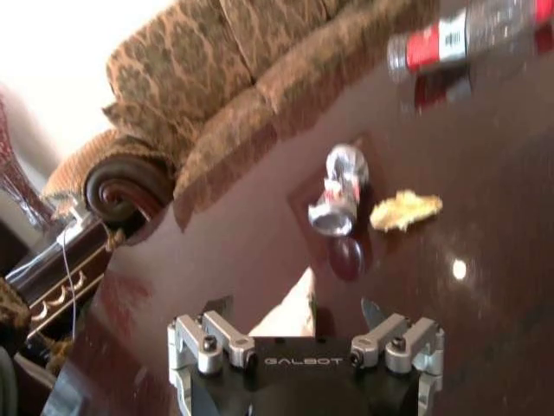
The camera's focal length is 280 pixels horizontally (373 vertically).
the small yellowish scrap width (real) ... 3.8 cm.
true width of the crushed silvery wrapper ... 4.6 cm.
